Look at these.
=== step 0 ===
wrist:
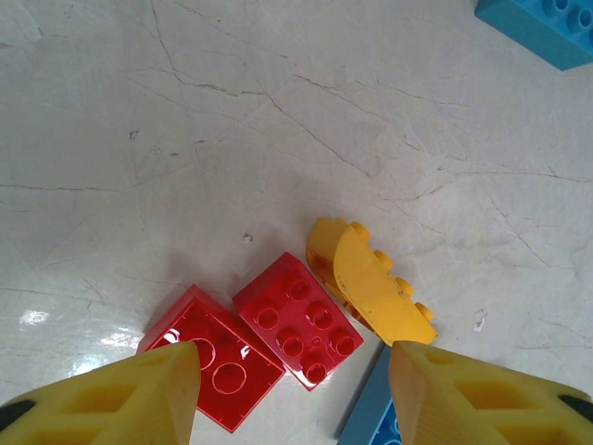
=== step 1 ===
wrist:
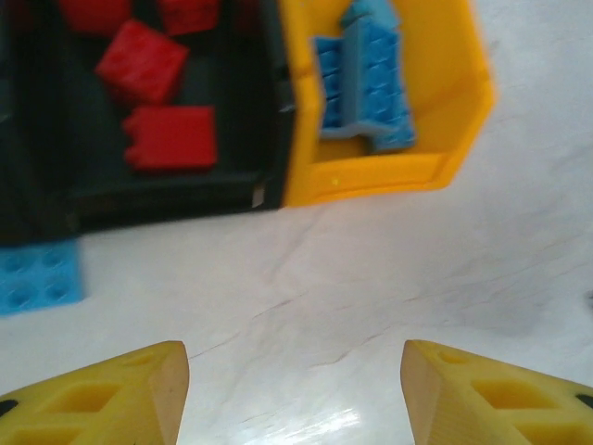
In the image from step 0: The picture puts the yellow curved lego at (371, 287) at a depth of 5.5 inches.
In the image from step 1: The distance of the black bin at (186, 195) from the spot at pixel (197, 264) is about 2.2 inches.
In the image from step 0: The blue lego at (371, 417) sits 6.4 inches from the camera.
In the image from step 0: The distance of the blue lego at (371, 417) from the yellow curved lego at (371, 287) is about 2.6 inches.
